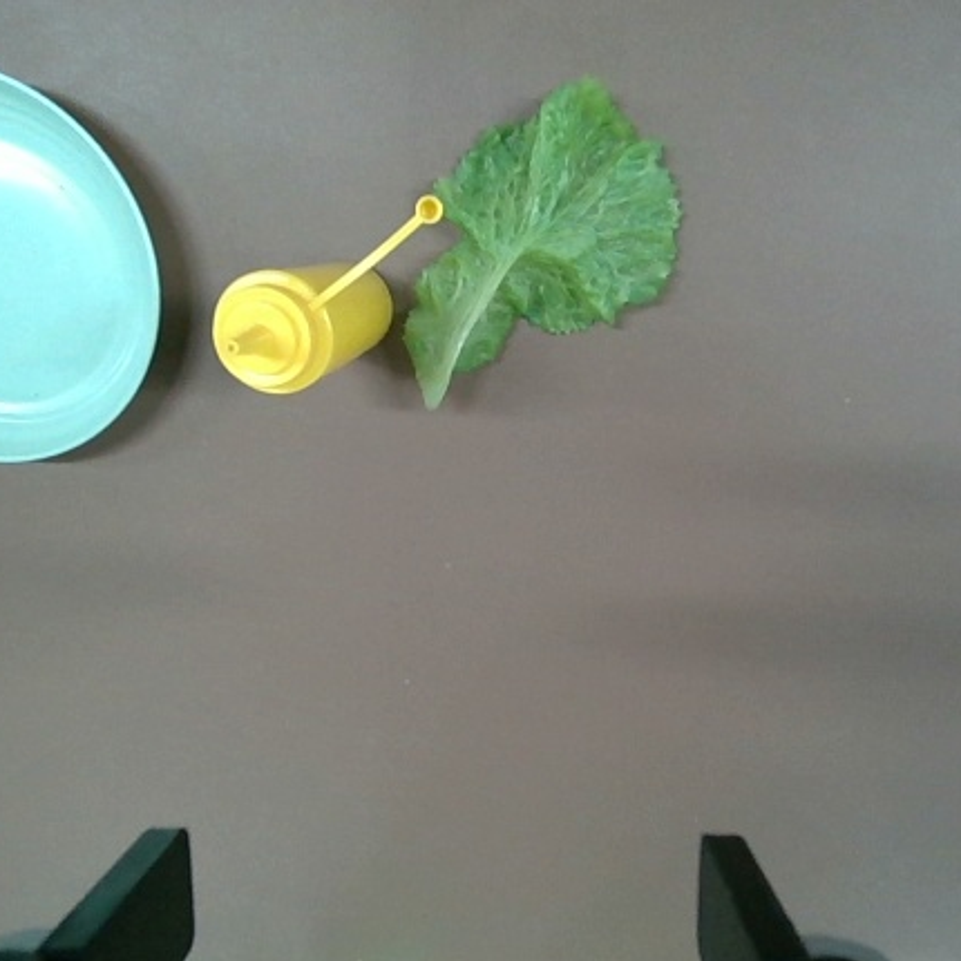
The distance from the gripper fingertips to the green lettuce leaf is what, in centimetres?
about 35.3 centimetres
